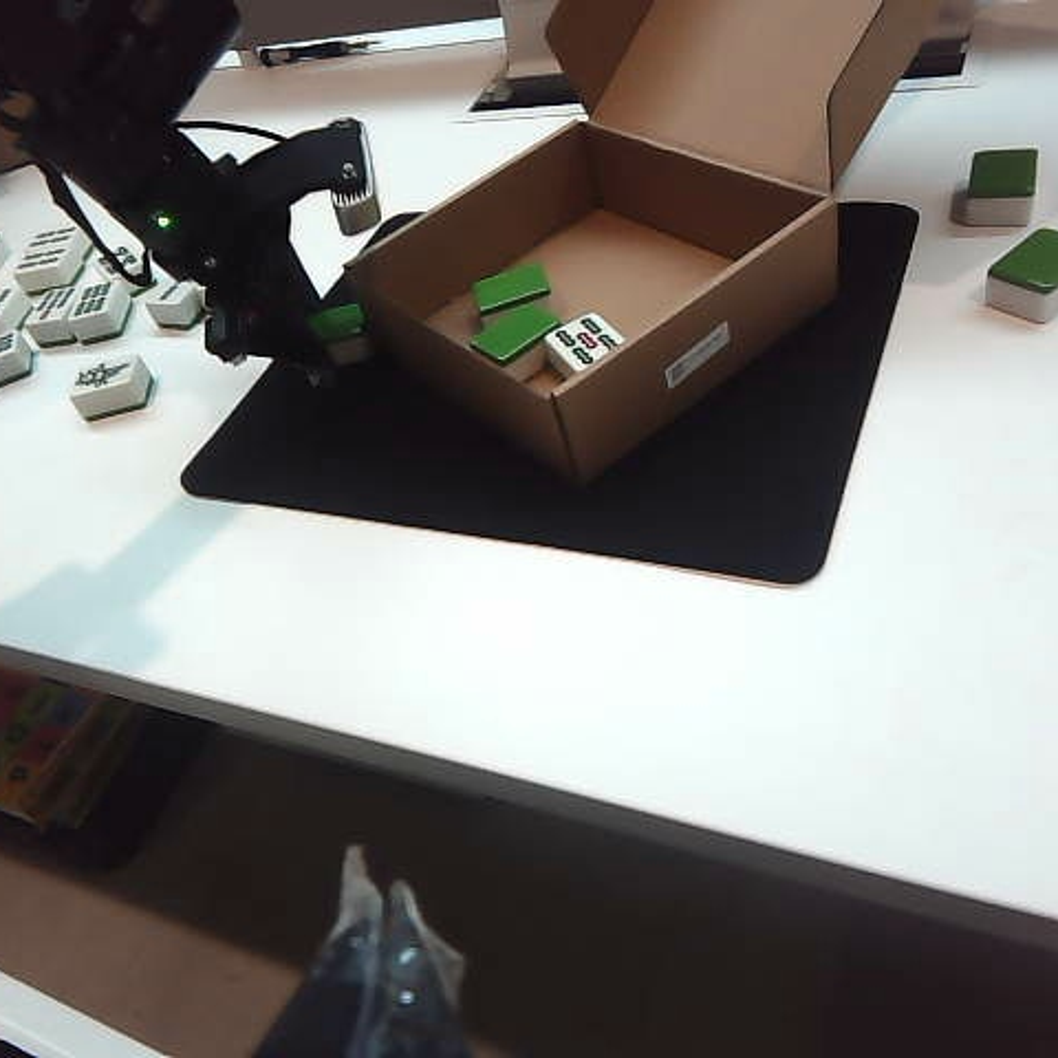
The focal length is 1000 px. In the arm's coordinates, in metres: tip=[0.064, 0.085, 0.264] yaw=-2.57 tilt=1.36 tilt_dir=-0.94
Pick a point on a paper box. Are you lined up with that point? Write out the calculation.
Paper box: at (710, 325)
Where the gripper would land if lowered straight down: below the image
Error right in the image ≈ 0.063 m
Error up in the image ≈ 0.378 m
Image right, in the arm's axes = (cos(yaw), sin(yaw)) = (cos(-2.57), sin(-2.57)) = (-0.841, -0.541)
Image up, in the arm's axes = (-sin(yaw), cos(yaw)) = (0.541, -0.841)
Move = error right × image right + error up × image up = 0.063 × (-0.841, -0.541) + 0.378 × (0.541, -0.841) = (0.152, -0.352) m
Target = tip + move = (0.064, 0.085) + (0.152, -0.352) = (0.216, -0.267) m
Length of the move = √(0.152² + (-0.352)²) = 0.383 m
Lined up (within 0.02 m)? 0.383 ≥ 0.02, so no
